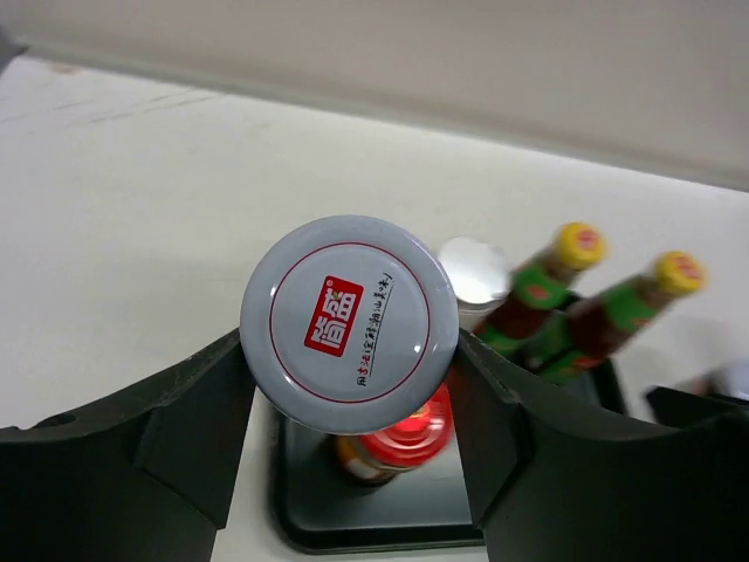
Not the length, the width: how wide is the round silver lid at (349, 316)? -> 6 cm wide.
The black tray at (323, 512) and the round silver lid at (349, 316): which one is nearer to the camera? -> The round silver lid.
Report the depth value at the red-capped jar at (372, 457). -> 27 cm.
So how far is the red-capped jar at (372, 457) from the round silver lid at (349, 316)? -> Estimated: 17 cm.
